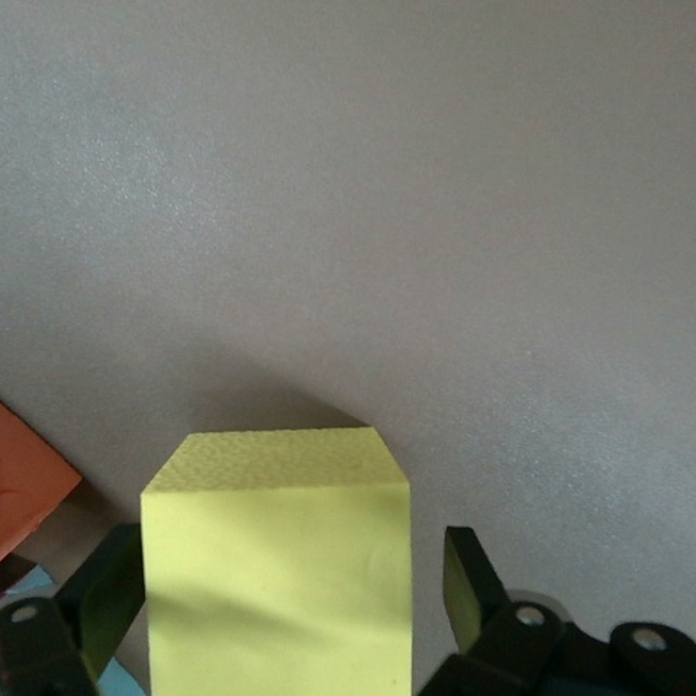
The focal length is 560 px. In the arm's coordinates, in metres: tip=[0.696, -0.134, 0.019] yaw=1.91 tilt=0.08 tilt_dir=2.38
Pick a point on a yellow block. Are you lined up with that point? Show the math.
Yellow block: at (277, 543)
Going straight down, the gripper lands at: (294, 566)
Gap right in the picture ≈ -0.004 m
Gap up in the picture ≈ 0.023 m
Picture right, in the arm's axes = (cos(yaw), sin(yaw)) = (cos(1.91), sin(1.91)) = (-0.333, 0.943)
Picture up, in the arm's axes = (-sin(yaw), cos(yaw)) = (-0.943, -0.333)
Move = gap right * picture right + gap up * picture up = -0.004 * (-0.333, 0.943) + 0.023 * (-0.943, -0.333) = (-0.020, -0.011) m
New position = tip + move = (0.696, -0.134) + (-0.020, -0.011) = (0.676, -0.145) m
Length of the move = sqrt((-0.020)^2 + (-0.011)^2) = 0.023 m
Lined up (within 0.02 m)? 0.023 >= 0.02, so no
